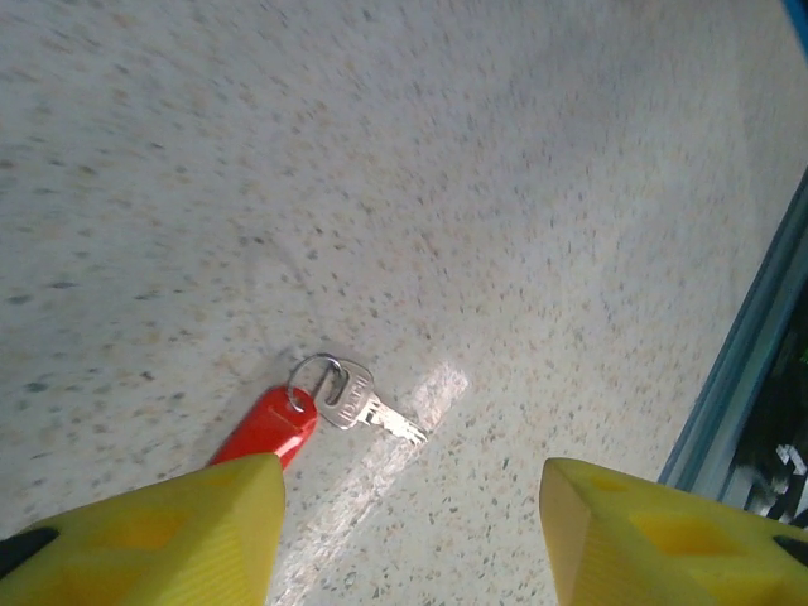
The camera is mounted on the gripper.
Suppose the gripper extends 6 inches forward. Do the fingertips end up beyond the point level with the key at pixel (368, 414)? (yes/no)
Yes
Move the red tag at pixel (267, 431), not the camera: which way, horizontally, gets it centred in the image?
right
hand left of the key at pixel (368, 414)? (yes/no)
No
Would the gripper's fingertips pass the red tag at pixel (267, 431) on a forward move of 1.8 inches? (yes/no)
No
